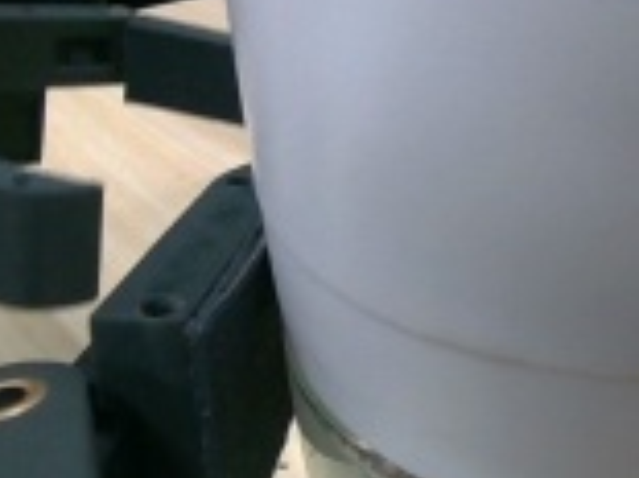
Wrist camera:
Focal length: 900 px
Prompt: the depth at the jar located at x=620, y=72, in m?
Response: About 0.05 m from the camera.

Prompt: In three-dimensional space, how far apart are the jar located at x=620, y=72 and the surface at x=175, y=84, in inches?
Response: Around 8 in.

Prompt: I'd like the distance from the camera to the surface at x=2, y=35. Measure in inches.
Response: Close to 9 in.

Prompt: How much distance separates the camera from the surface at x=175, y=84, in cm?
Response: Maybe 25 cm.

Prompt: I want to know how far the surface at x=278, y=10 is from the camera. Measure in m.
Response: Its depth is about 0.06 m.

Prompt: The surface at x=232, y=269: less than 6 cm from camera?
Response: no

